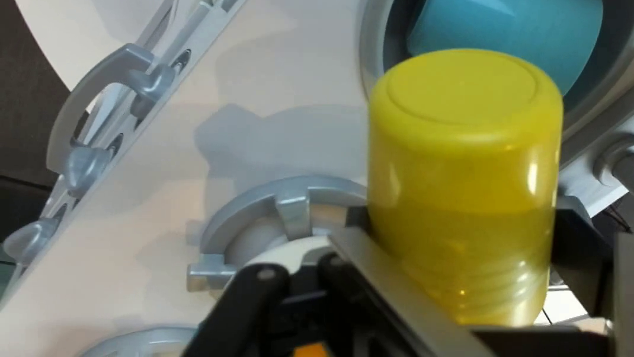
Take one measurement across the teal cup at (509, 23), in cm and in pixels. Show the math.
Actual size ≈ 8.8 cm
Endpoints: (423, 0), (593, 46)
Size in pixels = sqrt((593 - 423)^2 + (46 - 0)^2) = 176 px
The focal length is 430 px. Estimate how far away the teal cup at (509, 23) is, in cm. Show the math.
Depth = focal length * actual size / size in pixels = 430 * 8.8 / 176 = 21.5 cm
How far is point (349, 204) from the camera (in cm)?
25.6
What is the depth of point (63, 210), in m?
0.293
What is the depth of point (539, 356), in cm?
8.6
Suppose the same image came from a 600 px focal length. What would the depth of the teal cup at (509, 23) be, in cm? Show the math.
Depth = focal length * actual size / size in pixels = 600 * 8.8 / 176 = 30.0 cm
